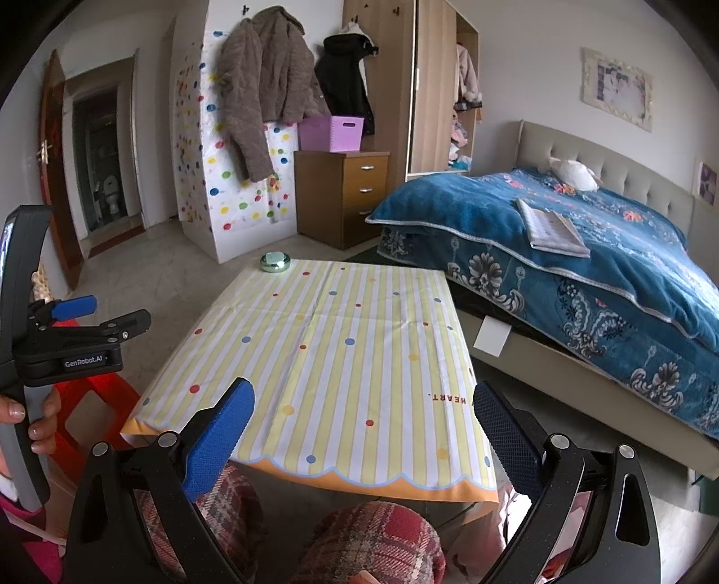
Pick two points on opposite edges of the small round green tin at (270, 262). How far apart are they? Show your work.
True size ≈ 6.7 cm
Endpoints: (259, 262), (290, 262)
Size in pixels = 290 − 259 = 31 px
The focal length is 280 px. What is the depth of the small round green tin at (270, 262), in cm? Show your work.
Depth = focal length × true size ÷ size in pixels = 280 × 6.7 ÷ 31 = 60.5 cm
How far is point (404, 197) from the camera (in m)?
0.64
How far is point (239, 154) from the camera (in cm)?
119.9
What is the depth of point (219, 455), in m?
0.08
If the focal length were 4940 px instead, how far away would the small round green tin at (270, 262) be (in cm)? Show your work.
Depth = focal length × true size ÷ size in pixels = 4940 × 6.7 ÷ 31 = 1067.7 cm
